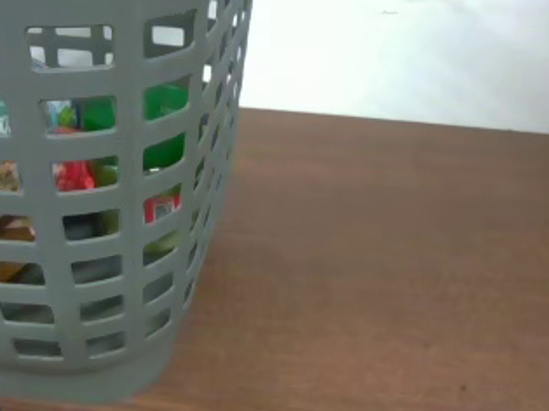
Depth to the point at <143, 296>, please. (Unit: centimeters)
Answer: 25.2 centimeters
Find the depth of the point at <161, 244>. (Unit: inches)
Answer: 9.7 inches
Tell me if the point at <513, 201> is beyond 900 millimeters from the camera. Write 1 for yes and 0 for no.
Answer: 0
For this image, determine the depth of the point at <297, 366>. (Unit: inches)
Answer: 12.4 inches
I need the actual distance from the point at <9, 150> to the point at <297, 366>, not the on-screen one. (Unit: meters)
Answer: 0.197 meters
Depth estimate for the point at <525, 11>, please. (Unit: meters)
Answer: 0.542 meters
